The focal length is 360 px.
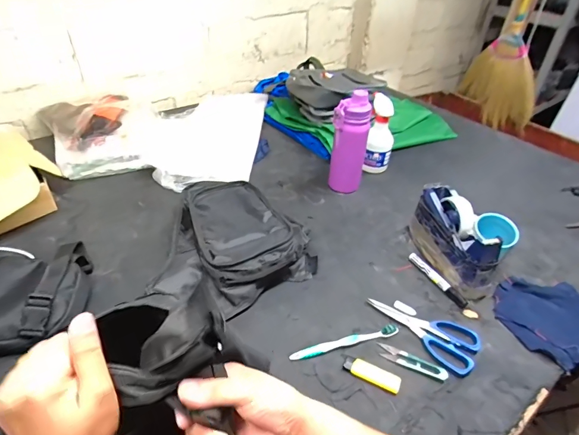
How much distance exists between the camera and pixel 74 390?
24.5cm

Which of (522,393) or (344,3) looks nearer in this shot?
(522,393)

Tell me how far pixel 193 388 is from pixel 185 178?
671 mm

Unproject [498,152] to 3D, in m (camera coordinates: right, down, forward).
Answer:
(0.650, -0.201, 1.111)

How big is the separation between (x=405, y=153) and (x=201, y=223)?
76.2cm

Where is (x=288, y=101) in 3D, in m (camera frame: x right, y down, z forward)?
(-0.004, -0.383, 1.177)

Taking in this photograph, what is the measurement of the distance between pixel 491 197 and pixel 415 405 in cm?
87.6

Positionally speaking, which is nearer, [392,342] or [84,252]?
[392,342]

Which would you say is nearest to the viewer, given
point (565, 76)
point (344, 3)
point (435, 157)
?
point (435, 157)

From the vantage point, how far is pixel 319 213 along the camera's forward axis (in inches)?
31.67

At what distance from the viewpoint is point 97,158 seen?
86.5 centimetres

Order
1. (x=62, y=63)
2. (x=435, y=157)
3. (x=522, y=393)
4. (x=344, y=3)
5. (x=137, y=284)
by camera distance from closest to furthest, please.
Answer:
1. (x=522, y=393)
2. (x=137, y=284)
3. (x=62, y=63)
4. (x=435, y=157)
5. (x=344, y=3)

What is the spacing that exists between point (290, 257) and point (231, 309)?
0.13 metres

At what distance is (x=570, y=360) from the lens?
550 millimetres

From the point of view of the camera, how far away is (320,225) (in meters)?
0.77

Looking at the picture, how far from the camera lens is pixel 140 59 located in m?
1.11

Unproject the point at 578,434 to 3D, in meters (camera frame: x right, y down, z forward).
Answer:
(0.950, 0.710, 1.172)

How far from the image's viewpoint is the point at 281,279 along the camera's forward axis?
656mm

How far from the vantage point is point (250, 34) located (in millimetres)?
1272

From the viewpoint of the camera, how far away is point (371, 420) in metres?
0.48

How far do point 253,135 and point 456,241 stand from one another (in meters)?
0.64

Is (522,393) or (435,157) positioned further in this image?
(435,157)

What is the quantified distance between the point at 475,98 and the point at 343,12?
2.974 feet
